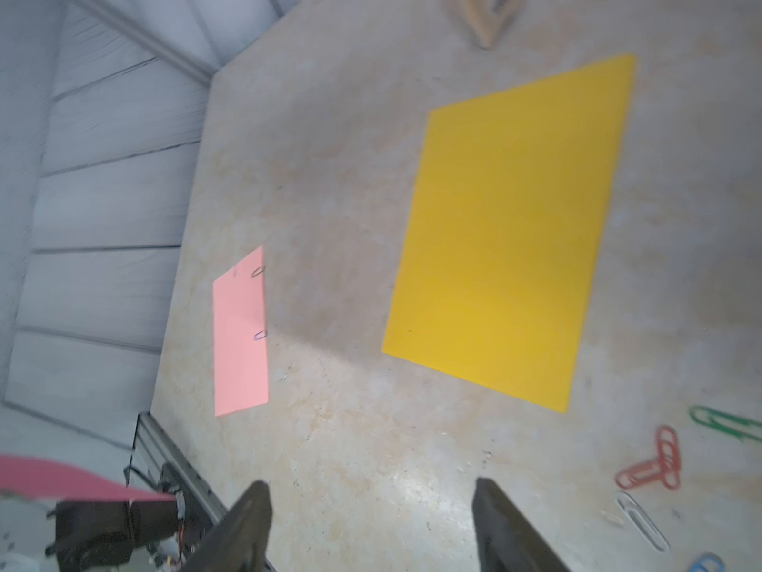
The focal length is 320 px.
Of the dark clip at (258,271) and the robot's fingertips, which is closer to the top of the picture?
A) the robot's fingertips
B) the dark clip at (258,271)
B
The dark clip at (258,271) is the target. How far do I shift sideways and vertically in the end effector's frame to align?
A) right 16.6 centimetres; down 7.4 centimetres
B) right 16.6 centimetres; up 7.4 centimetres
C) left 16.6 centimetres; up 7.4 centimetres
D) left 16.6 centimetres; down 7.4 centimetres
D
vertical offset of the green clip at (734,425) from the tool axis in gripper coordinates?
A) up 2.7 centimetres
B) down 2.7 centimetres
B
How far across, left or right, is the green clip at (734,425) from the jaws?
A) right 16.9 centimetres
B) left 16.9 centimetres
A
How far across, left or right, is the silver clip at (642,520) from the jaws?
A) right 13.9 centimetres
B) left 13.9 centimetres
A
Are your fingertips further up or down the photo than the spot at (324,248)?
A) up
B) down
B
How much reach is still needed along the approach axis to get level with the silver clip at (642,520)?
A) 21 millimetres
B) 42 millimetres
B
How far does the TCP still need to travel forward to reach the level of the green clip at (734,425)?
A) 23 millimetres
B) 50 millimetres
B
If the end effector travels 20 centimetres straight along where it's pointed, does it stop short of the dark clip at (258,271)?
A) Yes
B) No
A
